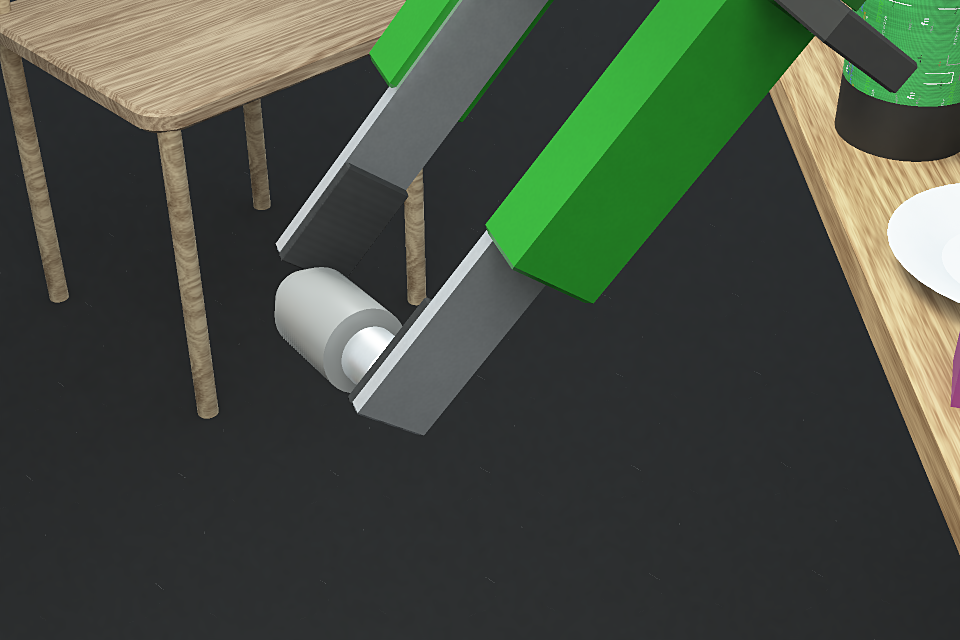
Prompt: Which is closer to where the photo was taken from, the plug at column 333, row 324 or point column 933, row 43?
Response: The plug at column 333, row 324

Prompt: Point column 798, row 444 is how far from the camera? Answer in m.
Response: 1.92 m

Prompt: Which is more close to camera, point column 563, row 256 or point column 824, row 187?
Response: Point column 563, row 256

